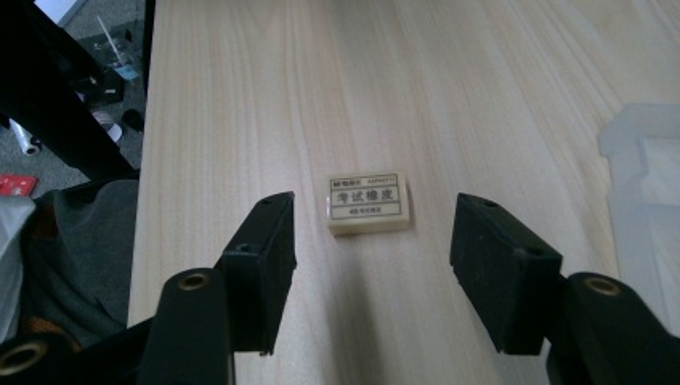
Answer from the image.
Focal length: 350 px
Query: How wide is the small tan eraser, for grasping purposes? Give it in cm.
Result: Probably around 3 centimetres.
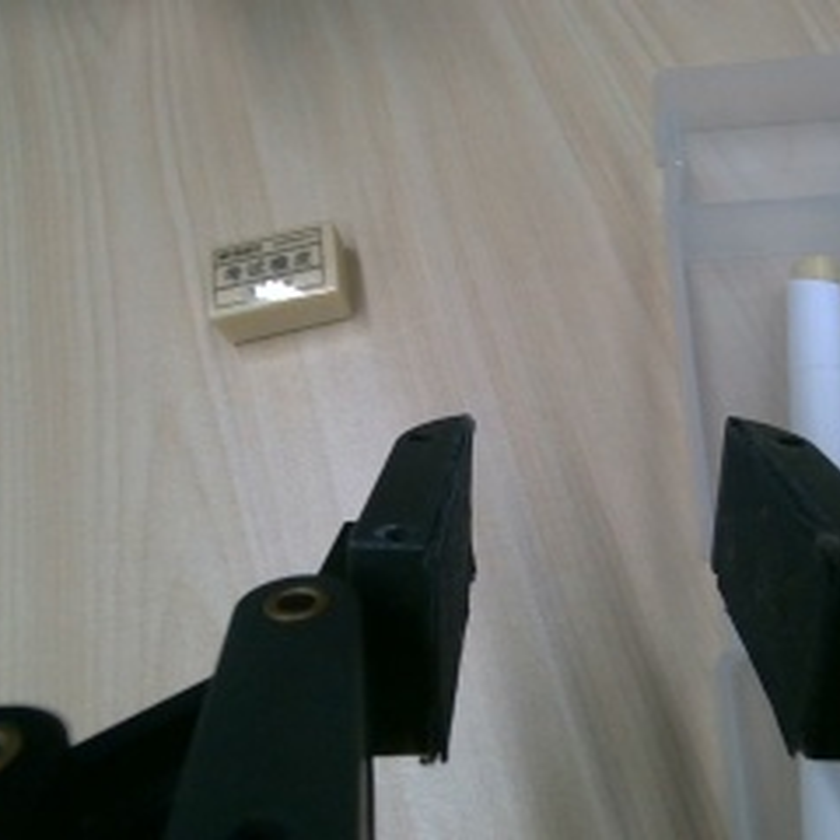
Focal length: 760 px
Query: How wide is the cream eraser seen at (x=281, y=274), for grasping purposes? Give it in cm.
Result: Probably around 2 centimetres.
